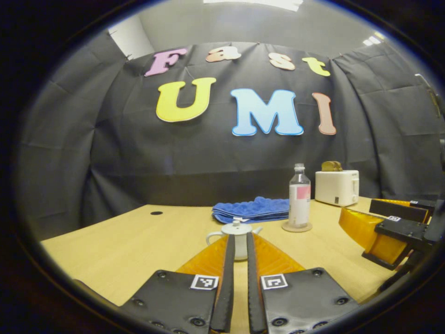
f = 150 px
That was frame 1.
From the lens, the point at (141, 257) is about 8.9 in away.
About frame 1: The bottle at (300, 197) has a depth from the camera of 13.9 in.
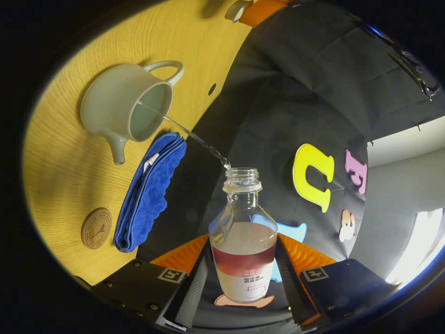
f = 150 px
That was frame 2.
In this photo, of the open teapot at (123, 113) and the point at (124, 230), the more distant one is the point at (124, 230).
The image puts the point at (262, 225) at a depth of 3.9 in.
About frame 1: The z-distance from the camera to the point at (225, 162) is 28.3 in.
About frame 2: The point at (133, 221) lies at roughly 9.7 in from the camera.
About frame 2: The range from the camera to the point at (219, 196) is 19.8 in.
